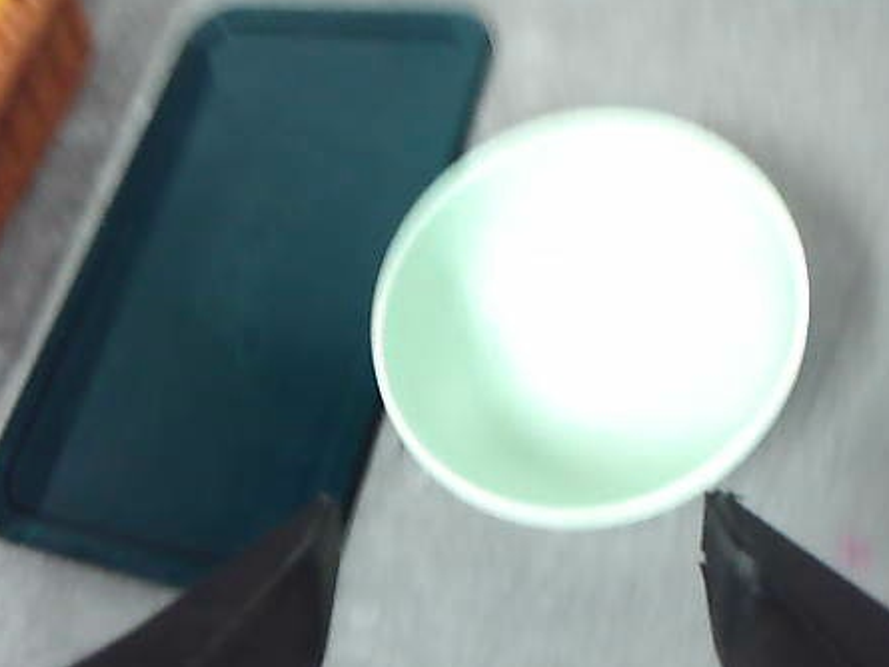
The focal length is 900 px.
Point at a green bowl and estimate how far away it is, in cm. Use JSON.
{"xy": [590, 312], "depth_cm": 33.7}
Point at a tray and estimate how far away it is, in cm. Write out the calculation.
Pixel: (242, 282)
Edge pixels: (141, 576), (319, 6)
Span in pixels = √((319 - 141)² + (576 - 6)²) = 597 px
True span ≈ 25.9 cm
Depth = focal length × true span / span in pixels = 900 × 25.9 / 597 = 39.0 cm
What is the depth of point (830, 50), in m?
0.35
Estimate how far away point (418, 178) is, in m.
0.37
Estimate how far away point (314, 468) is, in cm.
33.6
